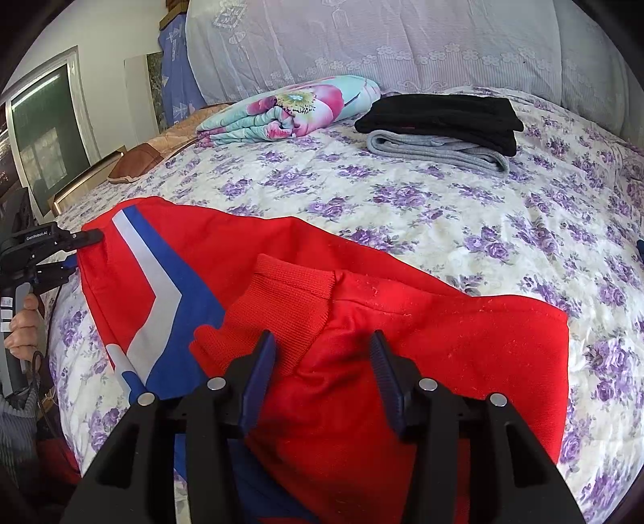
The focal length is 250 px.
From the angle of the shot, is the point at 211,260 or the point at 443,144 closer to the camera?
the point at 211,260

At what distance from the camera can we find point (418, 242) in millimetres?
188

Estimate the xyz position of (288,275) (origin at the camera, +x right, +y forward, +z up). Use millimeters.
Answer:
(-19, 134, 0)

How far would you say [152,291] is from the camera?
0.544 feet

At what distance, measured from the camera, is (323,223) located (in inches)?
9.10

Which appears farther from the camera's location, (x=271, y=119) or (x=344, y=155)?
(x=271, y=119)

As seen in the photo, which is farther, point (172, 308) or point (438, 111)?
point (438, 111)

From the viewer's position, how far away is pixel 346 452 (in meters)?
0.084

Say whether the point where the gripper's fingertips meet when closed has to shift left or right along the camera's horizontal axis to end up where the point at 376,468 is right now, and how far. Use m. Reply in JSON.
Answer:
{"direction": "right", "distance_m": 0.020}

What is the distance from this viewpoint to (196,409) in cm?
6.0

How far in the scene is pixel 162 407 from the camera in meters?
0.061

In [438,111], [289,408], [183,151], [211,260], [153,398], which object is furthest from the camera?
[183,151]

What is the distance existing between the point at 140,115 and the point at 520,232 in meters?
1.998

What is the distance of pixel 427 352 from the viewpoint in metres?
0.104

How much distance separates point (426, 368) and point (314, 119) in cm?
52.0

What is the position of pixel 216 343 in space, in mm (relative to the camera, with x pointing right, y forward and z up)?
(-58, 121, -37)

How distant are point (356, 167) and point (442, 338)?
0.285m

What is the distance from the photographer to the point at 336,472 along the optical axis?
0.254 ft

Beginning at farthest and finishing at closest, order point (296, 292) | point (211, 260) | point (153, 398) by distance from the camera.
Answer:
1. point (211, 260)
2. point (296, 292)
3. point (153, 398)

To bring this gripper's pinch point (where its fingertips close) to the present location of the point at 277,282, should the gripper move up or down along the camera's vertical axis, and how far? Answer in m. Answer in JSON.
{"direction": "up", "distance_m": 0.032}

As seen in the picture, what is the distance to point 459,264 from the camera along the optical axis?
6.44 inches

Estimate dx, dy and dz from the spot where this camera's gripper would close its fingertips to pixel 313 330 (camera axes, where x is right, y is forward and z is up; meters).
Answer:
(-0.006, -0.014, 0.010)

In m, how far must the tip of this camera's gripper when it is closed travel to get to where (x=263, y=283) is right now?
0.048

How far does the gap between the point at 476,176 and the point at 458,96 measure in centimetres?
21.7

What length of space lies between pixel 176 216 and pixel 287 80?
0.859m

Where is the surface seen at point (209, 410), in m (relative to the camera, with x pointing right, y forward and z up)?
(-0.034, 0.061, -0.041)

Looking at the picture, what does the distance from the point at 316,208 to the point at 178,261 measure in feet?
0.486
